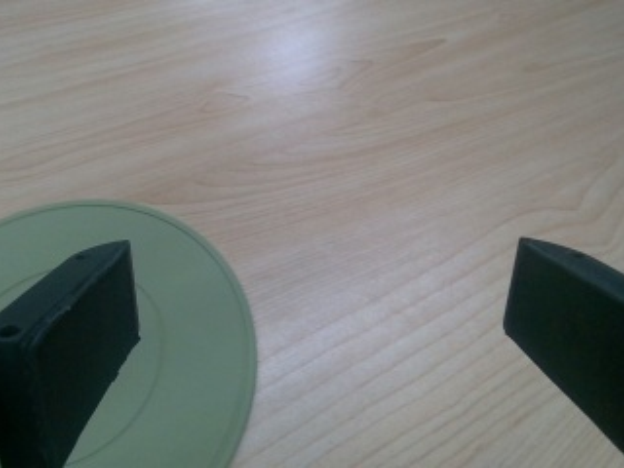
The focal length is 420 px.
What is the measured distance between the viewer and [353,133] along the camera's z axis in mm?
267

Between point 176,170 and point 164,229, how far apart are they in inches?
1.56

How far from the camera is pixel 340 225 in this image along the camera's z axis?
9.02 inches

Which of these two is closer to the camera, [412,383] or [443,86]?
[412,383]

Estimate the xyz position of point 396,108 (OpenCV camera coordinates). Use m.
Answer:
(0.056, -0.083, 0.286)

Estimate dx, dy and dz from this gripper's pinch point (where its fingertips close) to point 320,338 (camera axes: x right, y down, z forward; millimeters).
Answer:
(4, 40, 80)

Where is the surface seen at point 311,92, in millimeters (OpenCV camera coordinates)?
(-1, -94, 281)

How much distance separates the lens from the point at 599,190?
0.275 metres

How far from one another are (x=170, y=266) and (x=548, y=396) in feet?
0.599

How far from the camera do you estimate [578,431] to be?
19.2 cm

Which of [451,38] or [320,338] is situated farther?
[451,38]

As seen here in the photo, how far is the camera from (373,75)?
30.0 cm

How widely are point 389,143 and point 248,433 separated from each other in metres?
0.184

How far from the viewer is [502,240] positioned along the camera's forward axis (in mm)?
241

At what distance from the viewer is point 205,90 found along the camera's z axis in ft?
0.876

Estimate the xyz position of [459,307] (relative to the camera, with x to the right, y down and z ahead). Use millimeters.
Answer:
(72, 36, 215)

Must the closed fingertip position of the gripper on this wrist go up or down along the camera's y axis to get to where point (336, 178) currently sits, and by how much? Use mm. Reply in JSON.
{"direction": "up", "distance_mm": 39}

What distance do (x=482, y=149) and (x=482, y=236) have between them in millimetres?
68

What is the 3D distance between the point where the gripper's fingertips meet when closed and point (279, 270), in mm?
97

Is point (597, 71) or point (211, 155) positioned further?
point (597, 71)

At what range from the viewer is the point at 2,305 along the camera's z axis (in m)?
0.173

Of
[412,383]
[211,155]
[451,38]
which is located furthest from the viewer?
[451,38]

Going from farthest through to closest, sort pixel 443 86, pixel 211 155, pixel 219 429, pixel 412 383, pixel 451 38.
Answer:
pixel 451 38 → pixel 443 86 → pixel 211 155 → pixel 412 383 → pixel 219 429

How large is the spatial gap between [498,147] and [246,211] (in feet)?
0.557

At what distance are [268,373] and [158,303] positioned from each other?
58 mm

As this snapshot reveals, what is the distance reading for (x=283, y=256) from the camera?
213 mm

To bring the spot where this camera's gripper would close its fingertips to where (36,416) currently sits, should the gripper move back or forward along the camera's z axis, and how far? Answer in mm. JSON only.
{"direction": "back", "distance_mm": 57}
